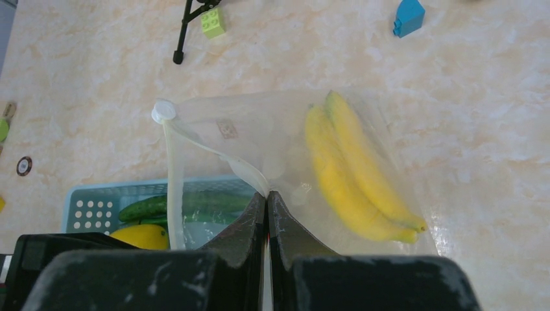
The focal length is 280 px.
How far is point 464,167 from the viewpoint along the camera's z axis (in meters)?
0.32

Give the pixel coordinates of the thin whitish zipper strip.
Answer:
[171,181]

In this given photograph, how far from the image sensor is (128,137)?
481 millimetres

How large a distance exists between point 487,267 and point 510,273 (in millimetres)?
20

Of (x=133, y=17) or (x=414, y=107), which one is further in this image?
(x=133, y=17)

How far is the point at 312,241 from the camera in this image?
8.2 centimetres

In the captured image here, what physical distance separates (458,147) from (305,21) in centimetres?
27.2

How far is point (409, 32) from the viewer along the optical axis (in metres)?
0.36

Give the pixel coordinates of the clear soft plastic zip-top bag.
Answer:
(259,142)

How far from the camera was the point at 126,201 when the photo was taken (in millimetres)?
447

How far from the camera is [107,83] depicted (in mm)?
524

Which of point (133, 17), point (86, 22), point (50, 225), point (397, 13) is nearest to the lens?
point (397, 13)

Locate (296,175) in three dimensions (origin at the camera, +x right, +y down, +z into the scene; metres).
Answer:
(0.028, 0.023, 0.363)

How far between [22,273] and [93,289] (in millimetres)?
220

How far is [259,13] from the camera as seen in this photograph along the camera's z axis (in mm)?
446

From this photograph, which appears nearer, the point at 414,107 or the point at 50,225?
the point at 414,107

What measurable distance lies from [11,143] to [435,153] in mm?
780

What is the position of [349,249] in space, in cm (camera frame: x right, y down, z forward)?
(8.7, 10.9, 32.9)

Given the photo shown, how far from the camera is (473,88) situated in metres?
0.33

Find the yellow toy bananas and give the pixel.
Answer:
(347,177)
